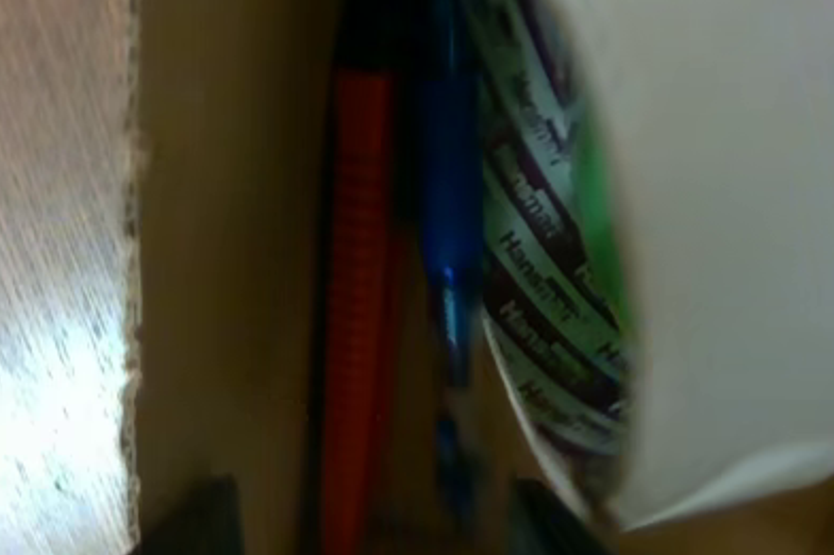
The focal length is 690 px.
how far sideways is the blue pen seen at (x=449, y=101) from the tool tip
Use mm. Answer in a sentence.
The TCP must translate sideways to align with the blue pen seen at (x=449, y=101), by 14 mm to the right.

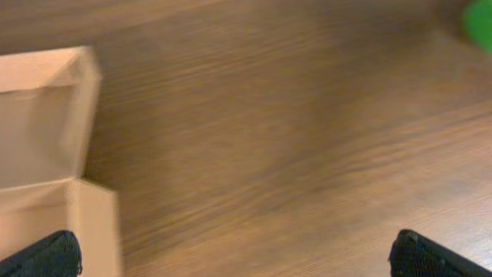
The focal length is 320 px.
how far sideways is the box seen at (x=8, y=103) from the tool tip
Use mm. Answer in a sentence.
The TCP must translate sideways to align with the box, by 270 mm to the left.

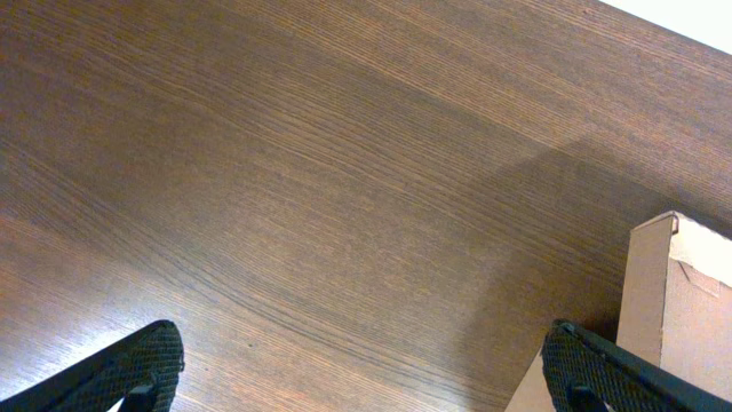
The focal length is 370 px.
how far sideways is the box seen at (x=675, y=327) from the tool tip
Use mm. Answer in a sentence.
The TCP must translate sideways to align with the box seen at (x=675, y=327), by 240 mm to the right.

